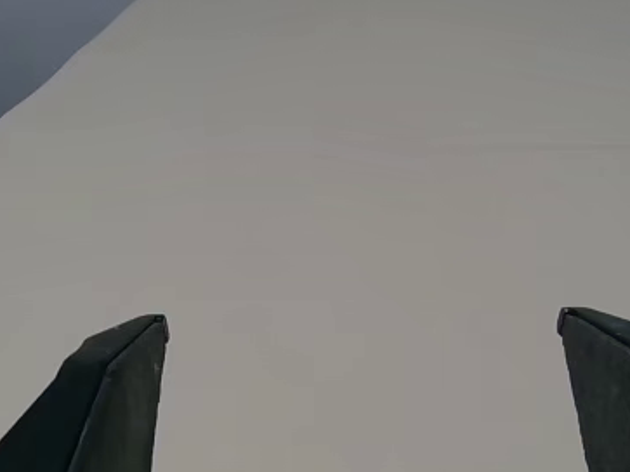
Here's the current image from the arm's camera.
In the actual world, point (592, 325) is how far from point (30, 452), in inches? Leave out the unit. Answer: 3.4
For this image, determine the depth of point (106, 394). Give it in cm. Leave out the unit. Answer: 9.4
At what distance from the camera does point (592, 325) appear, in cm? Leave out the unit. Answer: 11.1
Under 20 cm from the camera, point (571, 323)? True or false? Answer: True.
